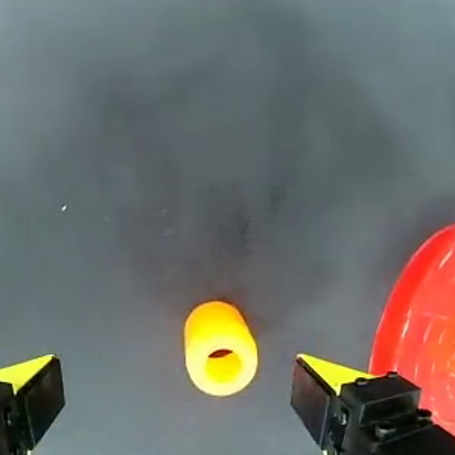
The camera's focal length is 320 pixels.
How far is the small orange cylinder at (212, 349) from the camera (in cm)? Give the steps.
Real span ≈ 2.6 cm
Edges: (184, 349), (256, 349)
Apparent span = 256 − 184 = 72 px
Distance = focal length × real span / apparent span = 320 × 2.6 / 72 = 11.6 cm
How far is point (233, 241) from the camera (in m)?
0.165
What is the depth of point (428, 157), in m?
0.159
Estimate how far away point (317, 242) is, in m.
0.163
